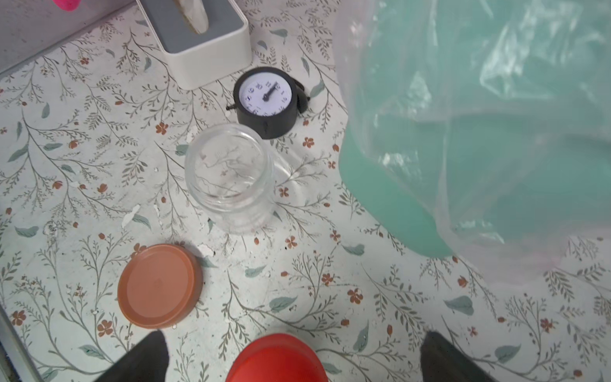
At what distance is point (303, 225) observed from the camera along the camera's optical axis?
12.87 inches

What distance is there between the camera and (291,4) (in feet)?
1.59

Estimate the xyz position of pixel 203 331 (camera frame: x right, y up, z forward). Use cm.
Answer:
(-11.1, -14.1, 27.3)

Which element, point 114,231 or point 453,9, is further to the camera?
point 114,231

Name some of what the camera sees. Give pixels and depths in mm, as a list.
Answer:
- bin liner (511, 92): 115 mm

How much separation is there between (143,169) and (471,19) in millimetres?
366

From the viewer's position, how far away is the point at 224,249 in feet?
1.01

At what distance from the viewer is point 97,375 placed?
0.25 metres

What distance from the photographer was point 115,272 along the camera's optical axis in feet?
0.94

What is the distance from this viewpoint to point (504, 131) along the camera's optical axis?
13.0cm

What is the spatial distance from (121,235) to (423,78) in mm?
343

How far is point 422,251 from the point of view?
0.30 m

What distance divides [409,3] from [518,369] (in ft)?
1.15

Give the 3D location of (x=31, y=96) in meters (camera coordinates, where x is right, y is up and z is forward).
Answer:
(-0.403, 0.128, 0.370)

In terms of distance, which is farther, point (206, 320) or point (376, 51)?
point (206, 320)

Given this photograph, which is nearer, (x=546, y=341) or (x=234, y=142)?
(x=234, y=142)

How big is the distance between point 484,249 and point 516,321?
0.577 feet

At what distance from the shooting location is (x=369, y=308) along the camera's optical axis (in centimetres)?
29.5
